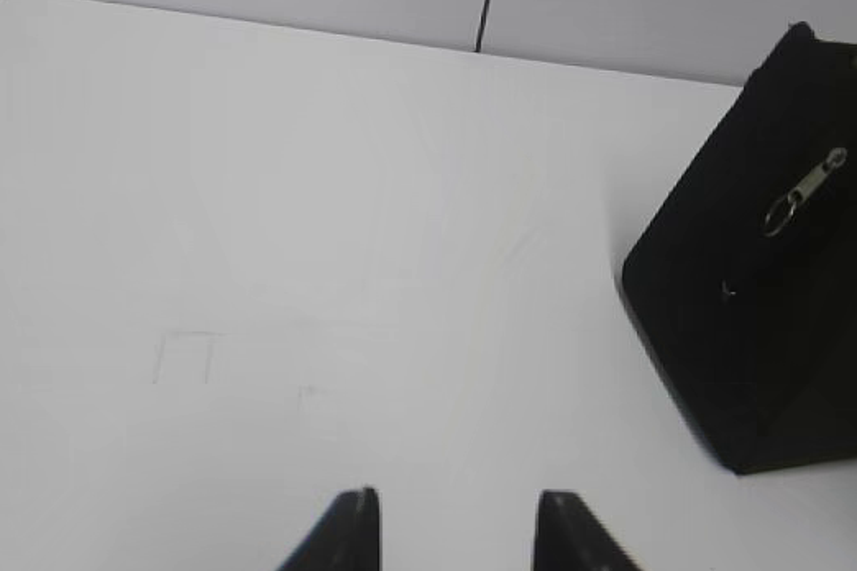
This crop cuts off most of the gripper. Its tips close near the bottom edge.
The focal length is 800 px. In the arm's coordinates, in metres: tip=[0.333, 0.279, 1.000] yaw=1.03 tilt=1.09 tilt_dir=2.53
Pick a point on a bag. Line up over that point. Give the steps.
Bag: at (805, 276)
Going straight down, the gripper lands: below the image
Gap right in the image ≈ 0.170 m
Gap up in the image ≈ 0.200 m
Image right, in the arm's axes = (cos(yaw), sin(yaw)) = (cos(1.03), sin(1.03)) = (0.515, 0.857)
Image up, in the arm's axes = (-sin(yaw), cos(yaw)) = (-0.857, 0.515)
Move = gap right · image right + gap up · image up = 0.170 · (0.515, 0.857) + 0.200 · (-0.857, 0.515) = (-0.084, 0.249) m
Target = tip + move = (0.333, 0.279) + (-0.084, 0.249) = (0.249, 0.528) m
Distance to move = √((-0.084)² + 0.249²) = 0.263 m
Lined up before the move (within 0.02 m)? 0.263 ≥ 0.02, so no
